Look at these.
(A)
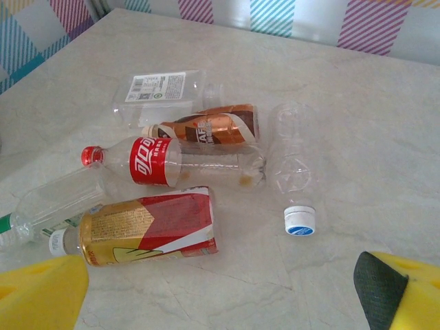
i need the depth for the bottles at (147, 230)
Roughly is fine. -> 0.26 metres or so.
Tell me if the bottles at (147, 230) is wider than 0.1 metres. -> no
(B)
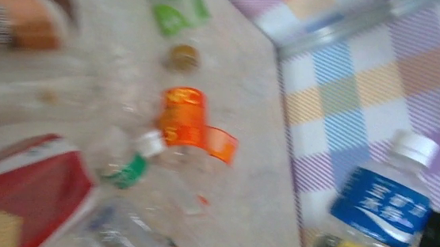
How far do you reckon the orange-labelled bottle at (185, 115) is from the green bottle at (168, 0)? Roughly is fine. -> Around 0.17 metres, point to point.
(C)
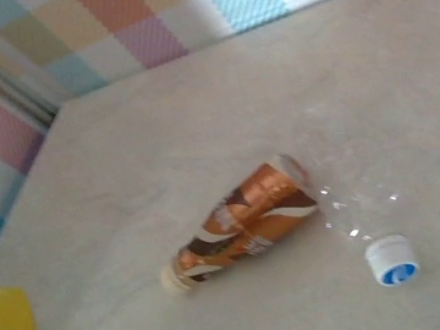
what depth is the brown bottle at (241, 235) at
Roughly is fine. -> Close to 0.40 metres.
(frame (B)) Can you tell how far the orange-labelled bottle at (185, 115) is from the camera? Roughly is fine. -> 0.35 metres.
